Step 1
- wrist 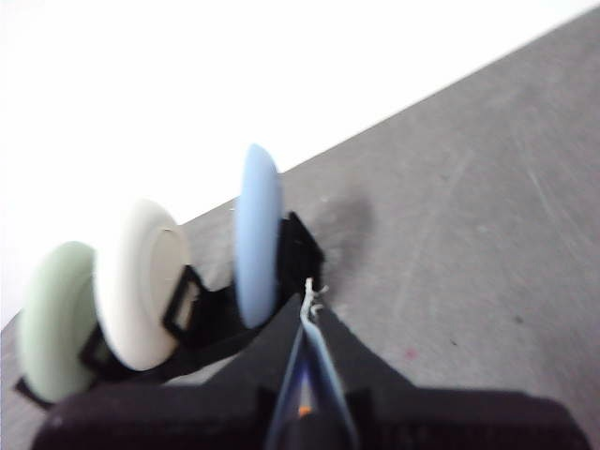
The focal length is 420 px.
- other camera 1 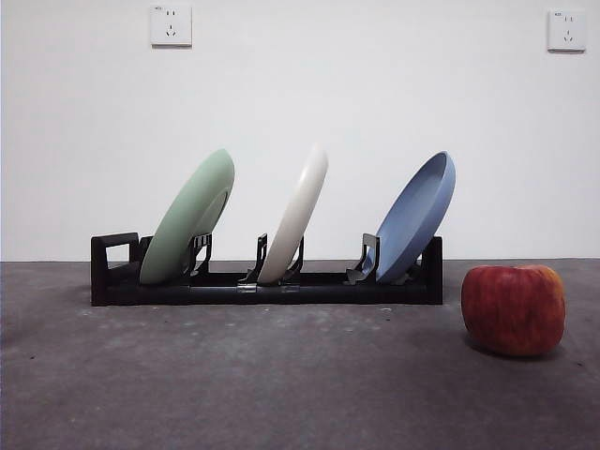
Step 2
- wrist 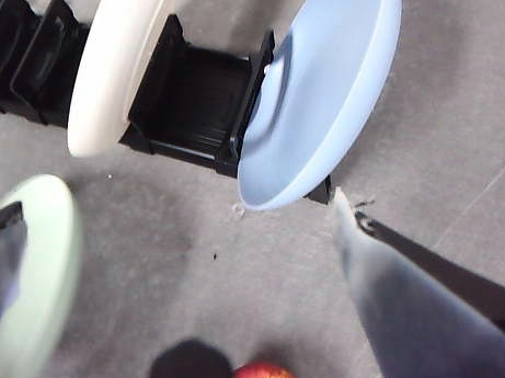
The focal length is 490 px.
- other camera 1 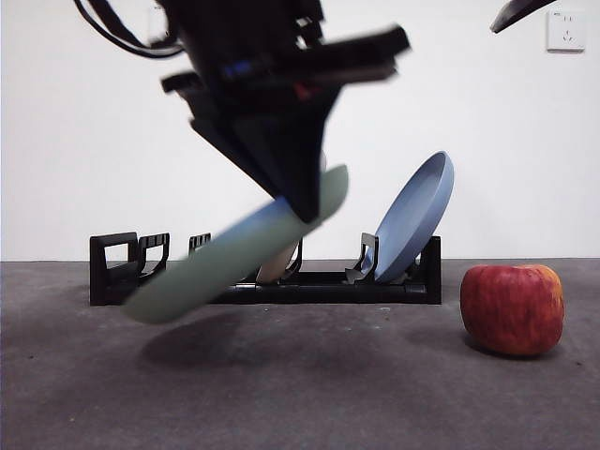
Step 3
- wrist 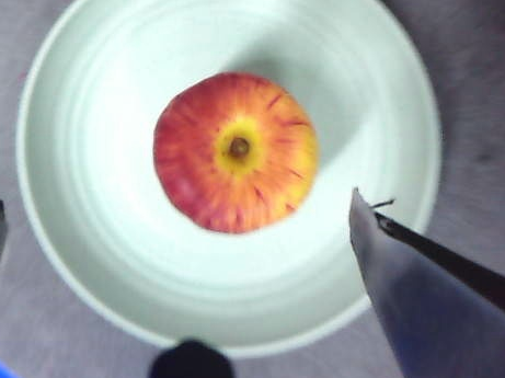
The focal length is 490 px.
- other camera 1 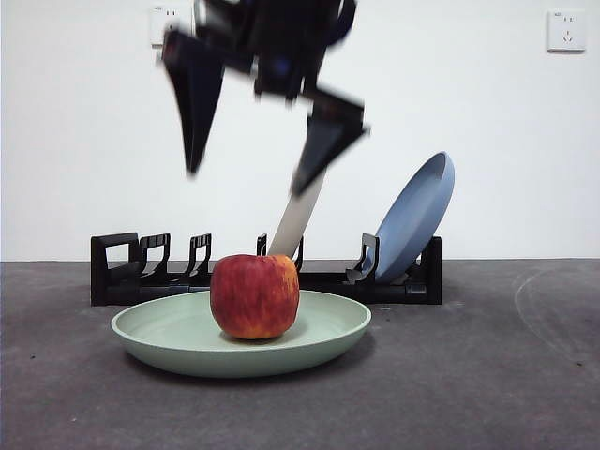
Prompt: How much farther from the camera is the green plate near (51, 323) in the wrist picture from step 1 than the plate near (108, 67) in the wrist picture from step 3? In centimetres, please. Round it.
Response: 20

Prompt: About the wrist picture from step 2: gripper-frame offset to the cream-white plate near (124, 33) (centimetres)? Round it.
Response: 4 left, then 1 up, then 20 forward

